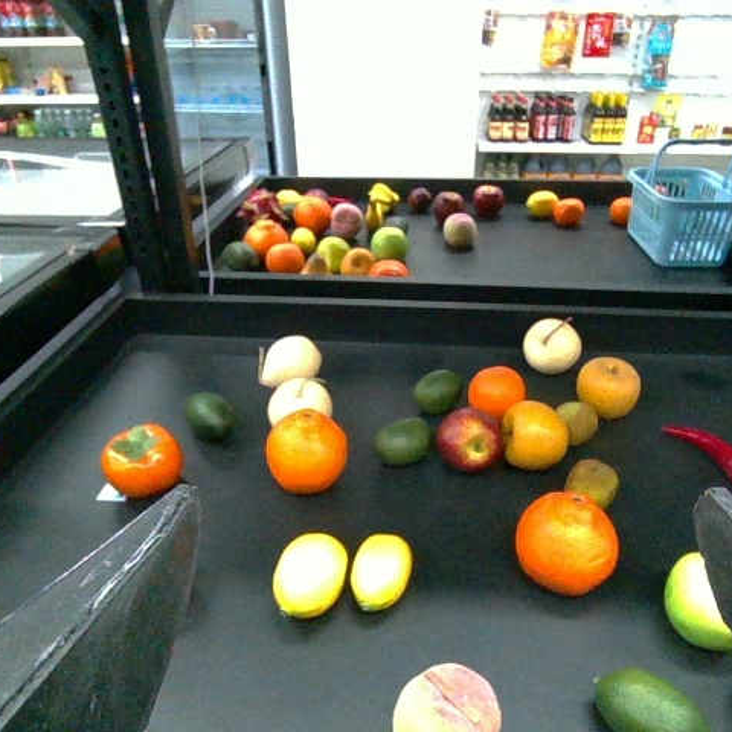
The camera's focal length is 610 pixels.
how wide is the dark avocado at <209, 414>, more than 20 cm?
no
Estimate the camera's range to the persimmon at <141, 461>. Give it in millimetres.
Around 700 mm.
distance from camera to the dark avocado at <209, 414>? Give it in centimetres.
Estimated at 80.9 cm.
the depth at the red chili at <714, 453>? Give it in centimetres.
It's about 78.6 cm away.
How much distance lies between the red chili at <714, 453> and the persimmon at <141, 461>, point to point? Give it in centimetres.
~71.5 cm
